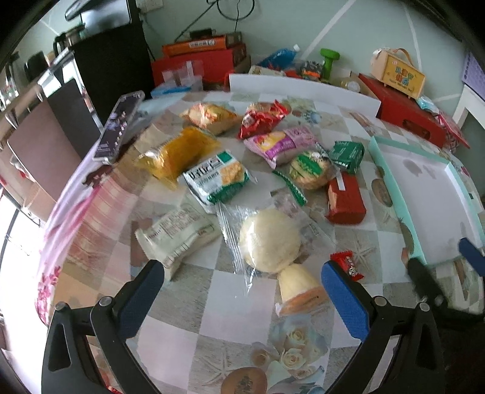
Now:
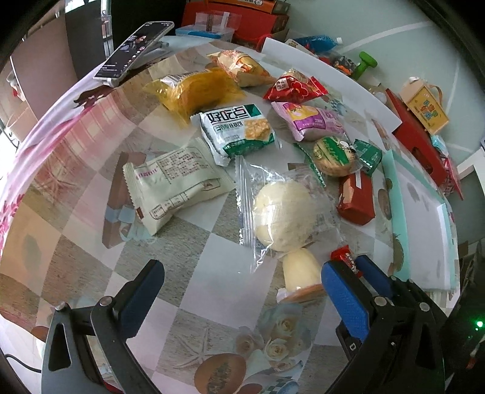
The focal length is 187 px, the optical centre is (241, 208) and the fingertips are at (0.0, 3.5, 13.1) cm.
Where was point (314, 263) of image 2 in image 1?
[303, 275]
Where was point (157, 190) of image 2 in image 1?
[163, 246]
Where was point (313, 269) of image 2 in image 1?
[302, 281]
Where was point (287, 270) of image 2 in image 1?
[282, 287]
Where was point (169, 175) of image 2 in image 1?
[170, 232]
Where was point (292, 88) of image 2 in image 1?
[258, 120]
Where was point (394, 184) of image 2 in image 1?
[385, 170]
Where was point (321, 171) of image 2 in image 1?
[301, 188]
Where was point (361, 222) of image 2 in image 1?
[356, 221]
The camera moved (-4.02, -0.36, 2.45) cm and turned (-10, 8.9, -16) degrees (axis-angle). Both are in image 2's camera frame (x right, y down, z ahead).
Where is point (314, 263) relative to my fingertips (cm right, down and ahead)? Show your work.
In image 1: (303, 275)
Lens distortion: small
With the camera's turn undone = (303, 275) rotated by (10, -8.9, 16) degrees = (256, 248)
Disparity in x = 256 − 314 = -58 px
Pixels from centre = 256 − 241 = 15 px
Depth = (focal length × move right − pixels from centre × move ahead) / disparity = (187 × (-4.02) − 15 × 2.45) / (-58) = (-751.74 − 36.75) / (-58) = -788.49 / (-58) = 13.6 cm
Right of the camera ≈ 5.8 cm
Down from the camera ≈ 4.4 cm
From the fingertips = (right, down, depth) − fingertips = (5.8, 4.4, 13.6) − (0.0, 3.5, 13.1) = (5.8, 0.9, 0.5) cm
Is that point where the fingertips would close? no
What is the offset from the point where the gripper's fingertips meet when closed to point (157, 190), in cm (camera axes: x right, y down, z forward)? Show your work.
In image 1: (163, 246)
Lens distortion: too large to triangulate
Depth by eye ≈ 13.3 cm
Right of the camera ≈ -6.5 cm
Down from the camera ≈ -1.4 cm
From the fingertips = (right, down, depth) − fingertips = (-6.5, -1.4, 13.3) − (0.0, 3.5, 13.1) = (-6.5, -4.9, 0.2) cm
Is that point where the fingertips would close? no
